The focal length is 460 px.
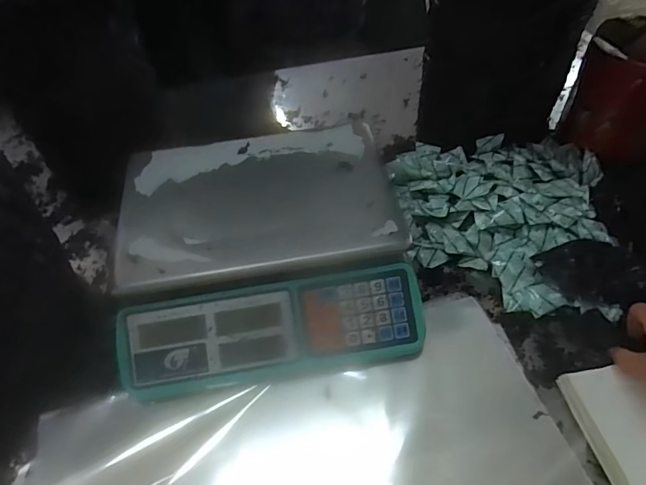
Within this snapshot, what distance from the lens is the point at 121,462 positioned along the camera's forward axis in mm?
450

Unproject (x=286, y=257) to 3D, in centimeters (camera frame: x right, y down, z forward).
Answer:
(-4.0, 1.6, 49.8)

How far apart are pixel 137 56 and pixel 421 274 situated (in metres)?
0.501

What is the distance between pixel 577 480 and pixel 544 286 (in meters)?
0.215

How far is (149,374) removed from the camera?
483mm

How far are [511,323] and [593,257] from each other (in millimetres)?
122

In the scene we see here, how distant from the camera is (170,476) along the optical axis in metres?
0.457

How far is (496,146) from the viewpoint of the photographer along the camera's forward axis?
655mm

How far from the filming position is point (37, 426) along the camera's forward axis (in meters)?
0.476

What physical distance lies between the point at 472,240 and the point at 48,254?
0.498 meters

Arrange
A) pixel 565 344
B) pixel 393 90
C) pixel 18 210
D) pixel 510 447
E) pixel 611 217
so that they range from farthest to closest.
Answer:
pixel 393 90
pixel 611 217
pixel 565 344
pixel 510 447
pixel 18 210

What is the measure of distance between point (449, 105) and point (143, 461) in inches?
23.21

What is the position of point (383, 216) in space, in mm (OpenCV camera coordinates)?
(68, -29, 516)

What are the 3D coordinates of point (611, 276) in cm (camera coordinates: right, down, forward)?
(34.9, 4.0, 55.0)

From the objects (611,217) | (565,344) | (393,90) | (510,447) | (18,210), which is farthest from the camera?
(393,90)

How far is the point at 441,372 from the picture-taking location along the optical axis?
508 millimetres

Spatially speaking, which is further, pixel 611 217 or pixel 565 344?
pixel 611 217

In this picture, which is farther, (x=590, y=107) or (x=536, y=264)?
(x=590, y=107)

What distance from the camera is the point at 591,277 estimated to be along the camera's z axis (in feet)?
1.762

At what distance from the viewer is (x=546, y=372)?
0.506 meters

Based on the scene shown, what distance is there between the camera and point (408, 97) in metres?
0.853

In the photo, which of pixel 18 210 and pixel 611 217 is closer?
pixel 18 210

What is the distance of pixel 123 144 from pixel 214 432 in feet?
1.448
